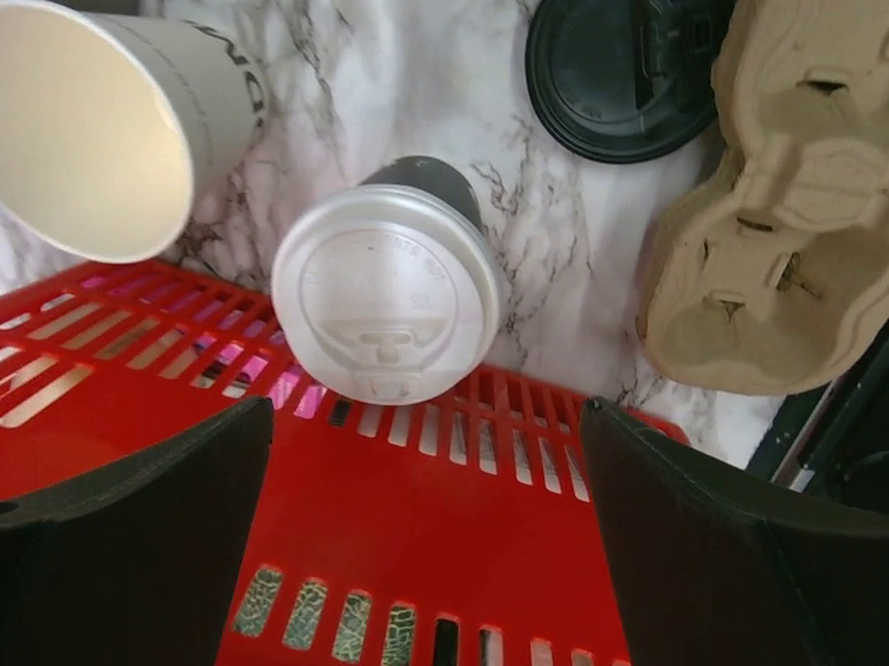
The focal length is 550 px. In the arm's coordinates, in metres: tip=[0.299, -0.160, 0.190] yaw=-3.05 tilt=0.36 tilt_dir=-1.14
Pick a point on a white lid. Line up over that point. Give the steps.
White lid: pixel (386, 297)
Spot straight below the gripper: (451, 308)
Error right in the image ≈ -0.024 m
Error up in the image ≈ 0.003 m
Image right, in the arm's axes = (cos(yaw), sin(yaw)) = (cos(-3.05), sin(-3.05)) = (-0.996, -0.091)
Image up, in the arm's axes = (-sin(yaw), cos(yaw)) = (0.091, -0.996)
Move = error right × image right + error up × image up = -0.024 × (-0.996, -0.091) + 0.003 × (0.091, -0.996) = (0.024, -0.001) m
Target = tip + move = (0.299, -0.160) + (0.024, -0.001) = (0.323, -0.161) m
Length of the move = √(0.024² + (-0.001)²) = 0.024 m
Already lined up (within 0.02 m)? 0.024 ≥ 0.02, so no
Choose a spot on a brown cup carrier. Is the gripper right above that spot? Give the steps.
Brown cup carrier: pixel (767, 287)
Spot straight below the gripper: (451, 308)
Error right in the image ≈ 0.155 m
Error up in the image ≈ -0.030 m, ignoring height (the point only appears above the landing spot because of the viewpoint)
Image right, in the arm's axes = (cos(yaw), sin(yaw)) = (cos(-3.05), sin(-3.05)) = (-0.996, -0.091)
Image up, in the arm's axes = (-sin(yaw), cos(yaw)) = (0.091, -0.996)
Move = error right × image right + error up × image up = 0.155 × (-0.996, -0.091) + (-0.030) × (0.091, -0.996) = (-0.157, 0.016) m
Target = tip + move = (0.299, -0.160) + (-0.157, 0.016) = (0.142, -0.144) m
Length of the move = √((-0.157)² + 0.016²) = 0.158 m
Lined up (within 0.02 m)? 0.158 ≥ 0.02, so no
